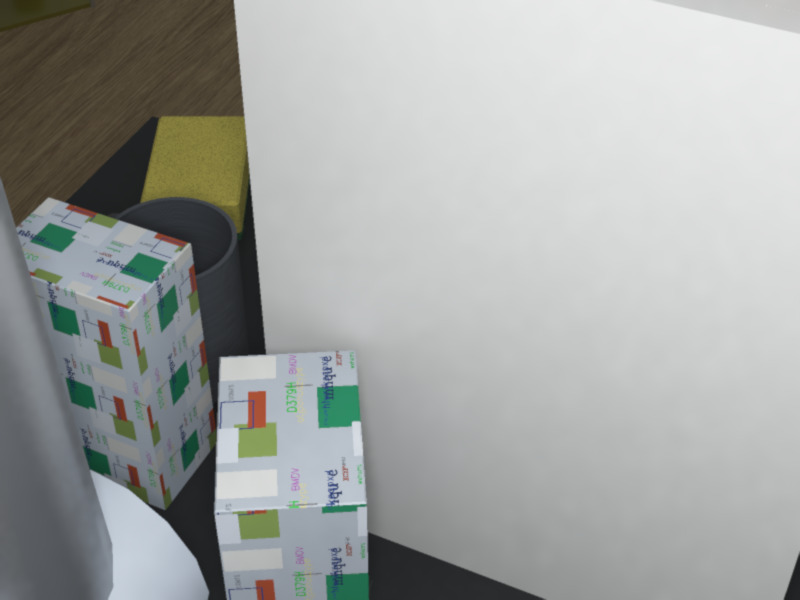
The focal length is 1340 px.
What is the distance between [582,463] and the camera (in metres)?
0.685

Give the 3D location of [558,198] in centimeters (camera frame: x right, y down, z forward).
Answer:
(6.9, -4.4, 58.3)

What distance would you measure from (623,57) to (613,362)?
6.45 inches

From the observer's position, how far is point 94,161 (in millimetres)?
2273

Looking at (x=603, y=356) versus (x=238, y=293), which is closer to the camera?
(x=603, y=356)

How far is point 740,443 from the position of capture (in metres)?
0.629

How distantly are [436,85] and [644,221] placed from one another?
0.347ft

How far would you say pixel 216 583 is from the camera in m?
0.780

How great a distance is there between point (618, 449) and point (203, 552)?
0.886ft

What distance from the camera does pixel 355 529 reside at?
639 mm

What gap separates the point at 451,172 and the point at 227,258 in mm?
260

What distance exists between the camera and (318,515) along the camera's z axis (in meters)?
0.630

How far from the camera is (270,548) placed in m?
0.644

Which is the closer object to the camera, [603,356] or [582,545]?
[603,356]

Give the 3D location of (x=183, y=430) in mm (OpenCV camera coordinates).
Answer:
(-130, 79, 808)

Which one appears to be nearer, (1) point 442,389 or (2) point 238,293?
(1) point 442,389

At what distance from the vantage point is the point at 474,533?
76.3 centimetres
